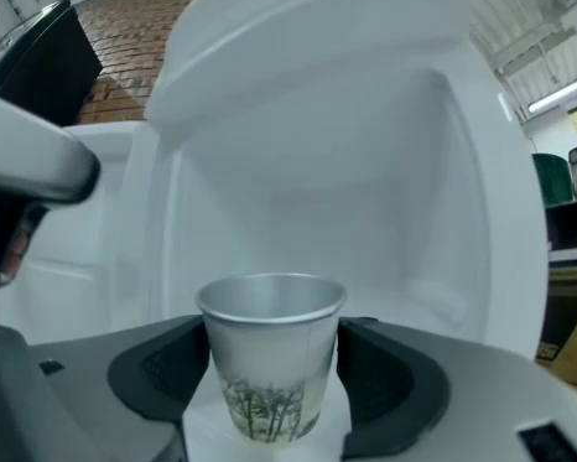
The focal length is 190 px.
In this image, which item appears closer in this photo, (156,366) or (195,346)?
(156,366)

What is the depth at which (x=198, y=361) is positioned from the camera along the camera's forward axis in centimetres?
7.0

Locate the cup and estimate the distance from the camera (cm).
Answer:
[271, 359], 6.0 cm

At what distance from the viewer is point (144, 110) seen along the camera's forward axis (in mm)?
501

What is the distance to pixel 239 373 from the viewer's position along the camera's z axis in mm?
64

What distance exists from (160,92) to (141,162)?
0.075 m

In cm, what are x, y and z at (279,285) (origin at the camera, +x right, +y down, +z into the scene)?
(-0.5, 3.1, 10.3)

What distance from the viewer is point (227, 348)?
0.207ft

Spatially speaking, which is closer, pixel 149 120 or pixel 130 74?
pixel 149 120

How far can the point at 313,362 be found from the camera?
0.066 meters

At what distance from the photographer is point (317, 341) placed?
65 mm

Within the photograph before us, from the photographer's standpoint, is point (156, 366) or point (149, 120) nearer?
point (156, 366)

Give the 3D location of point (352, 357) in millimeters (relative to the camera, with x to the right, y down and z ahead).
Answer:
(28, 54, 70)

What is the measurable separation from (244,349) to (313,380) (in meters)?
0.036

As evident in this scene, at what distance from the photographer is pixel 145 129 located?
0.150m

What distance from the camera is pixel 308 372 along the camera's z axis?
2.62 inches
